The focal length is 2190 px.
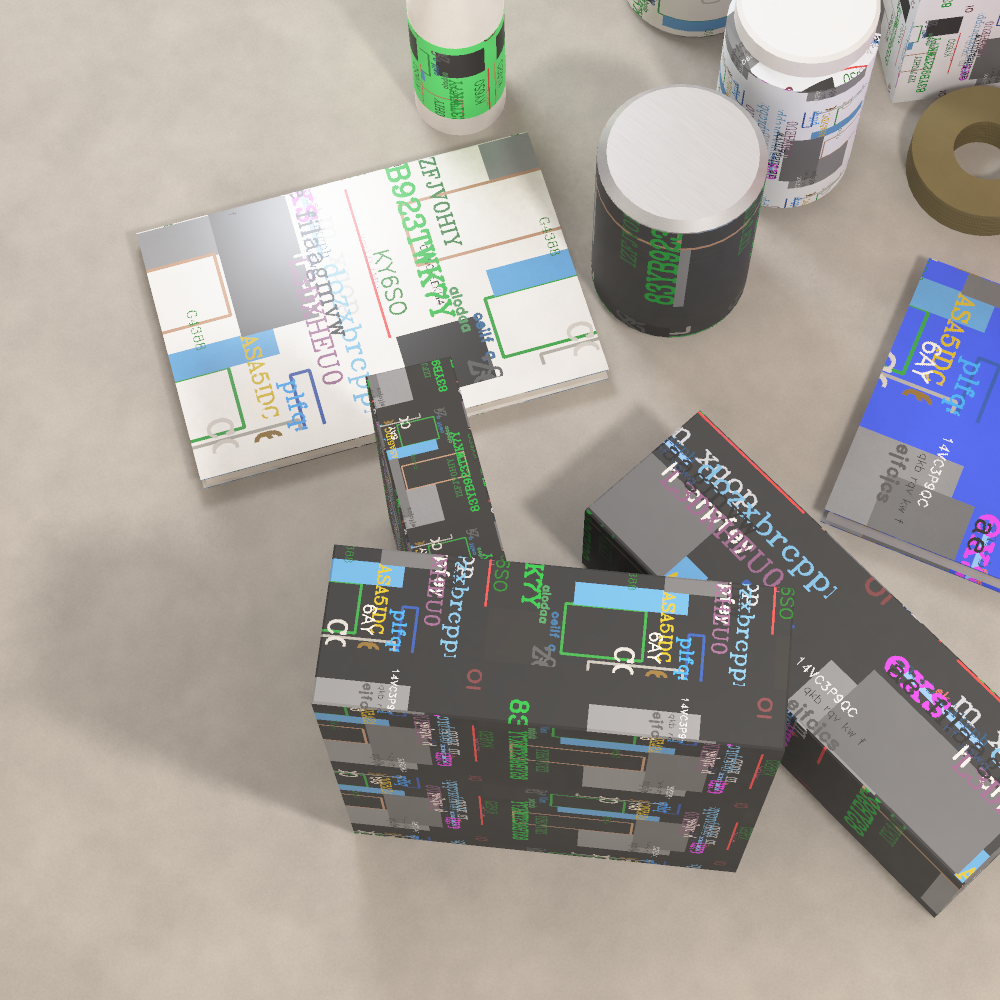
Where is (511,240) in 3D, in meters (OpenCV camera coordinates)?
(0.005, -0.123, 1.040)

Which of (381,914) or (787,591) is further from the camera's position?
(381,914)

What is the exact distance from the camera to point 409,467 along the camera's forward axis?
84.2cm

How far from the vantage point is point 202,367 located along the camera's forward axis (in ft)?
3.339

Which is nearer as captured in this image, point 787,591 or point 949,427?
point 787,591

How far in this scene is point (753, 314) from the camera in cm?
103.6

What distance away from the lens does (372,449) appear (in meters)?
1.013

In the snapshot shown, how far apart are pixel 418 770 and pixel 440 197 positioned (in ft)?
1.079

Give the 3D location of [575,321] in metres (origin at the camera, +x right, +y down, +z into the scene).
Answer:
(0.035, -0.083, 1.024)

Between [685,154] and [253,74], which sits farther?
[253,74]

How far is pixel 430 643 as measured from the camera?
30.28 inches

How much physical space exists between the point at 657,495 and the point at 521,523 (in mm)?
90

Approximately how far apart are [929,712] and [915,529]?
112 mm

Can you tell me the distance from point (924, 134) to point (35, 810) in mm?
519

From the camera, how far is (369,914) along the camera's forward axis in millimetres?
933

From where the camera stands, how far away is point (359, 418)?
1.007m

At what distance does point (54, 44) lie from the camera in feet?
3.600
